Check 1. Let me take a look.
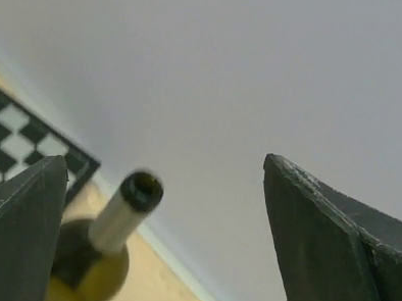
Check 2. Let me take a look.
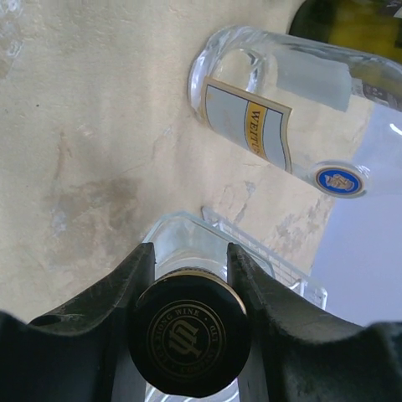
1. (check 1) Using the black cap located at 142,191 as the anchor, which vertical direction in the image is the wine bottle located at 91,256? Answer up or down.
Down
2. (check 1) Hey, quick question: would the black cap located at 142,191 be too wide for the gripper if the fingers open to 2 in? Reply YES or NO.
NO
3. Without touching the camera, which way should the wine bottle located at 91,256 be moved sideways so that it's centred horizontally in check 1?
Right
